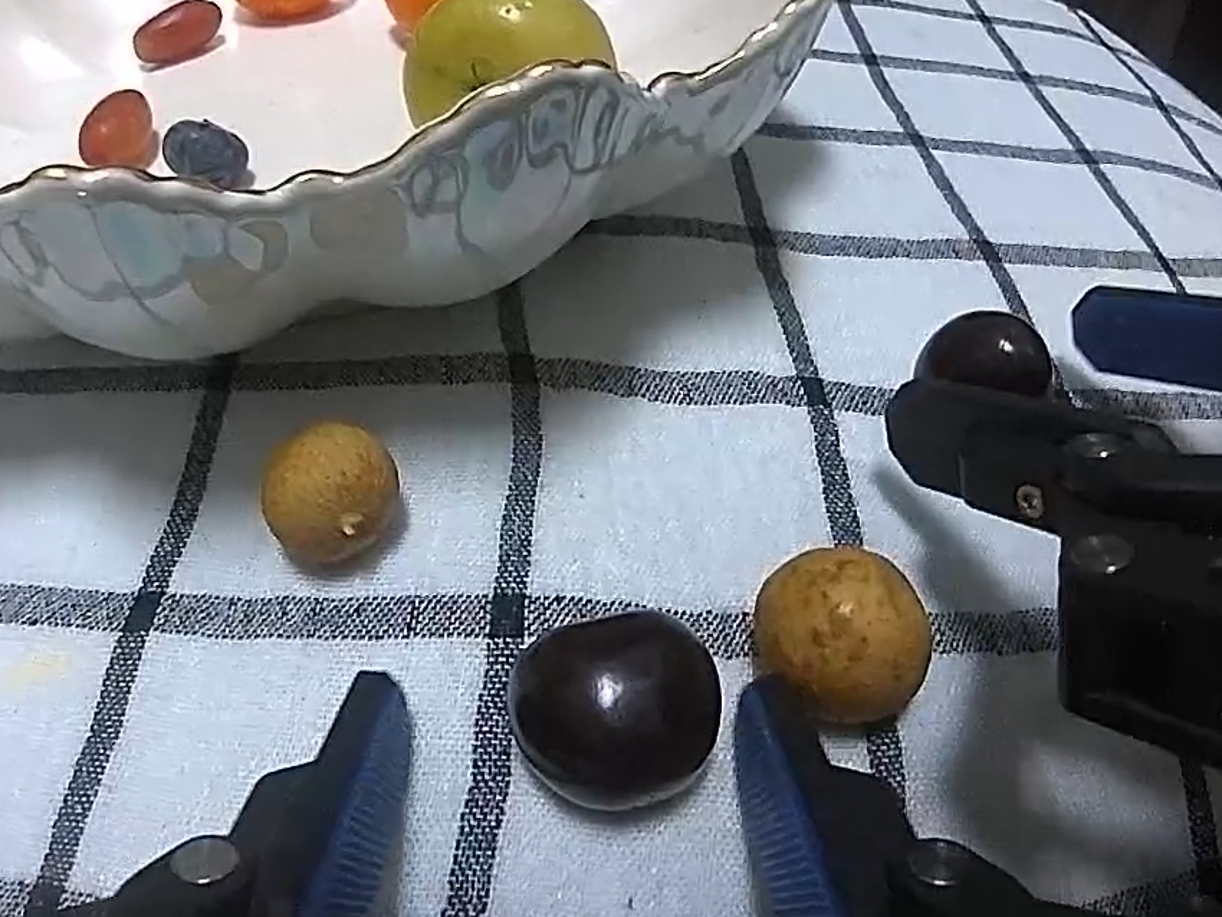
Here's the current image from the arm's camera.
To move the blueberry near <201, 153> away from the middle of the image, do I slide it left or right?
left
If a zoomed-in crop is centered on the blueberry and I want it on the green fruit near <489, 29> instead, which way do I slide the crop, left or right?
right
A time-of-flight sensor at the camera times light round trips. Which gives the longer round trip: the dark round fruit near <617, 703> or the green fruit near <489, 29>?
the green fruit
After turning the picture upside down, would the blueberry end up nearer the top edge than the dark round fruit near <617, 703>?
no
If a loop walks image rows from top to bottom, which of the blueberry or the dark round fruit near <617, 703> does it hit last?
the dark round fruit
